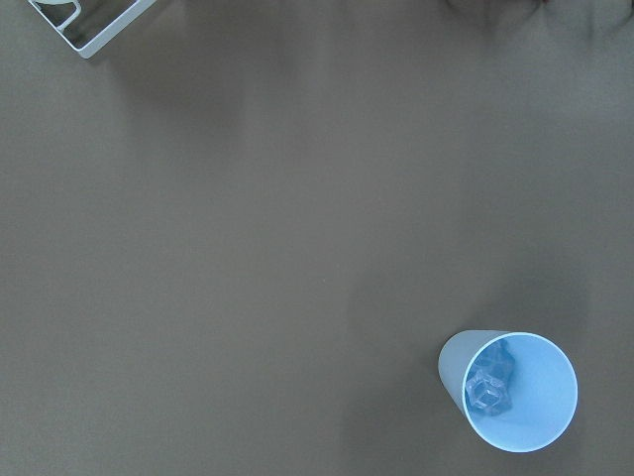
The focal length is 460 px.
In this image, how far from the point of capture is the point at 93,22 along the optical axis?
0.370 metres

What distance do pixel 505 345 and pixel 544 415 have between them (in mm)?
58

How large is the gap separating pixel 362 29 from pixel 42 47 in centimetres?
26.1

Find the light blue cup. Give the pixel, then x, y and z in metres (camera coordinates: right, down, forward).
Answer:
(510, 392), at (0.152, 0.119, 0.362)

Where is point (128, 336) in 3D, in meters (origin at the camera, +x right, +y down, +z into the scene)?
(-0.149, 0.075, 0.362)

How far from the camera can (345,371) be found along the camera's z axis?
371 mm

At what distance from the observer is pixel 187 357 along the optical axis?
14.35 inches

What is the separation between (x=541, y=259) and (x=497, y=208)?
0.056m

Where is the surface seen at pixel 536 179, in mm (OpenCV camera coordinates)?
(185, -51, 390)

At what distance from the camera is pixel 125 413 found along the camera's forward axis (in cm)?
35.9

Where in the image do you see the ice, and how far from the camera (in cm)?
(491, 382), 36.6 cm

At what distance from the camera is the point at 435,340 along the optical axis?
377 mm

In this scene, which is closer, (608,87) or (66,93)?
(66,93)

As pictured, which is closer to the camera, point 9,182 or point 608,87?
point 9,182

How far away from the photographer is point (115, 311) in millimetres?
363

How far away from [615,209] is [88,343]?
448 mm

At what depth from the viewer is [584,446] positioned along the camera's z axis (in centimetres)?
38.0

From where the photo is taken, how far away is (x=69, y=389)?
0.358 m
